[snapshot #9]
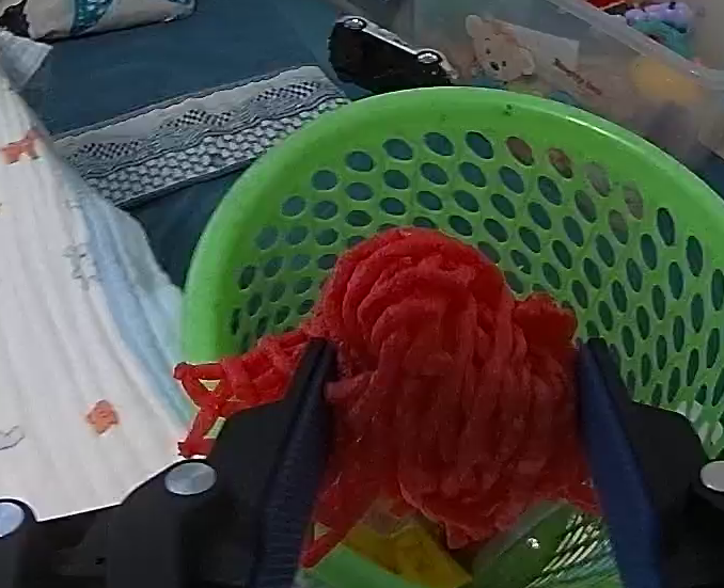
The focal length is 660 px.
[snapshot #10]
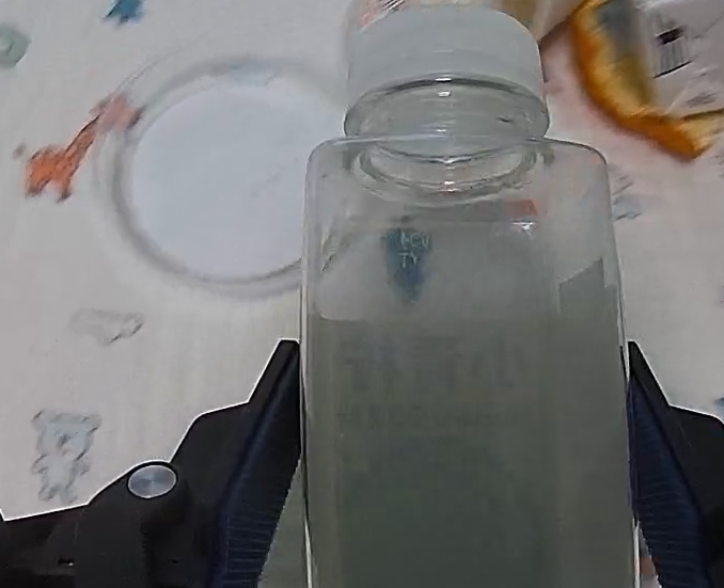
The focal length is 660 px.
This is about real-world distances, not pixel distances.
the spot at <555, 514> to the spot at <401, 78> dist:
7.7 cm.
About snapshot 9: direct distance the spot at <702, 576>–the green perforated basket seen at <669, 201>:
29.1 cm.
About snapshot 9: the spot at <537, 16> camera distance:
61.1 cm.
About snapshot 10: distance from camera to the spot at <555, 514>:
9.3 cm.
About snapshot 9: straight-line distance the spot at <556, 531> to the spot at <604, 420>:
32.8 cm.
